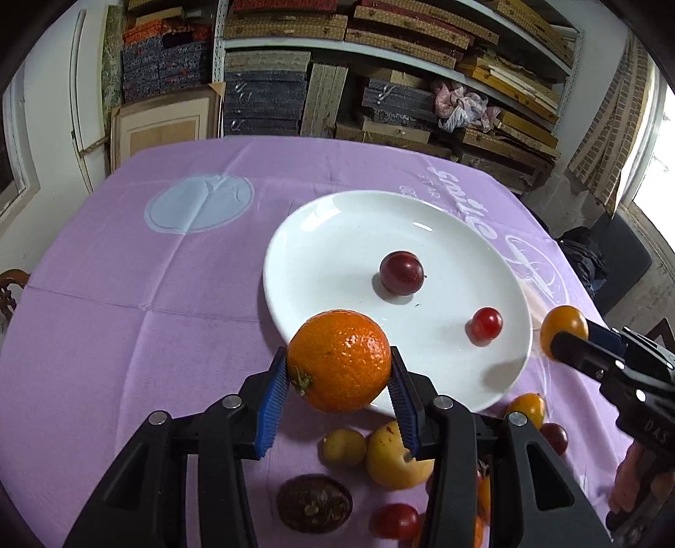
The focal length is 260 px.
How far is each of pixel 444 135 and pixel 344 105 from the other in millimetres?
541

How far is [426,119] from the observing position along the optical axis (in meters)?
1.037

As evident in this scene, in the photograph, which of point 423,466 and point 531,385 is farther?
point 531,385

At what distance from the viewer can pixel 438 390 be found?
0.175 metres

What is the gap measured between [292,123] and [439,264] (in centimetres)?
115.2

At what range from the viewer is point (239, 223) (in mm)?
279

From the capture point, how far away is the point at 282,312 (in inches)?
6.89

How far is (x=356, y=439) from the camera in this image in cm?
13.1

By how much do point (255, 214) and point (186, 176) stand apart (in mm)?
181

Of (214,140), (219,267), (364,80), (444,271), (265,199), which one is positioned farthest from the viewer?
(364,80)

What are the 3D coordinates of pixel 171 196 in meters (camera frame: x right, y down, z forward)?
(-0.242, -0.131, 0.303)

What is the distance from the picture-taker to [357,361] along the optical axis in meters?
0.092

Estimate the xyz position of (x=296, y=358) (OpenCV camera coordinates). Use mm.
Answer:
(-16, 28, 97)

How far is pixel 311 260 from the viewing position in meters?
0.237

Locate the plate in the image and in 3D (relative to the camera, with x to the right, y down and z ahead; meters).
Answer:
(338, 228), at (-0.001, -0.062, 0.270)

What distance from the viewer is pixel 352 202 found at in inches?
11.09

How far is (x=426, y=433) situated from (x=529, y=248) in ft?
1.485

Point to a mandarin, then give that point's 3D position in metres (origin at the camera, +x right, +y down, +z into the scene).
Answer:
(338, 361), at (0.000, 0.027, 0.091)

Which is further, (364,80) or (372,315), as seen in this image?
(364,80)
